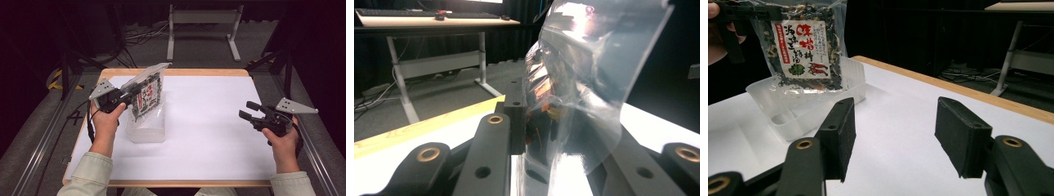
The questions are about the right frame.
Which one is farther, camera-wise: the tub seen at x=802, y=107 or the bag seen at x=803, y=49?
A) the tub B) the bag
A
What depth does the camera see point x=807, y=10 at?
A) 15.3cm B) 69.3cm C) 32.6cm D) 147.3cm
C
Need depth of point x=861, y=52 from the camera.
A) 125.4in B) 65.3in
B
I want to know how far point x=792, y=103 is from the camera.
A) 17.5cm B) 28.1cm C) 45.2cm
C
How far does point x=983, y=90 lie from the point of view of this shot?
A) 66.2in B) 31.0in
A
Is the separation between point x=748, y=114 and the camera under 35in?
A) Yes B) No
A
